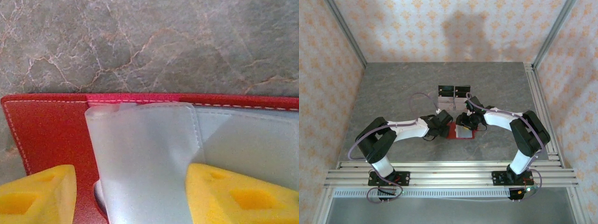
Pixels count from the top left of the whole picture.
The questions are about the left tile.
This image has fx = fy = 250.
the pale grey-blue sheet at column 140, row 140 target offset from the jaw tips - right by 0.4 cm, up by 0.7 cm and forward by 1.1 cm
